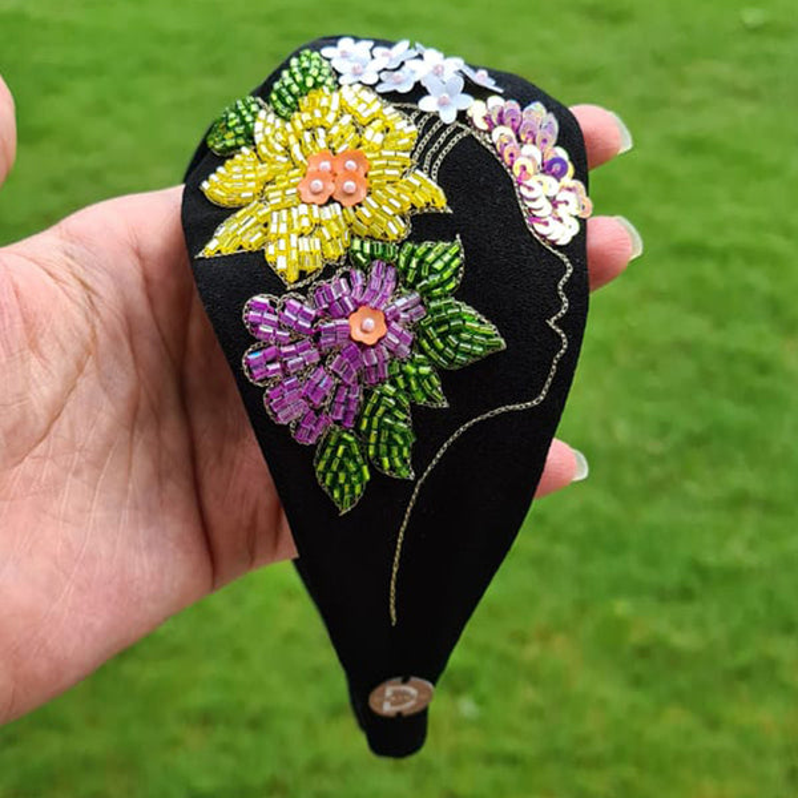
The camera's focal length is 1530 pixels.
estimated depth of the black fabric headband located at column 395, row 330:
324 mm
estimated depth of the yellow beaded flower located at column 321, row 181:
337 mm
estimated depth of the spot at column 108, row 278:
361 mm
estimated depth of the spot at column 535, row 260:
331 mm
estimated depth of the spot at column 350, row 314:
324 mm
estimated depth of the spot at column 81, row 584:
338 mm
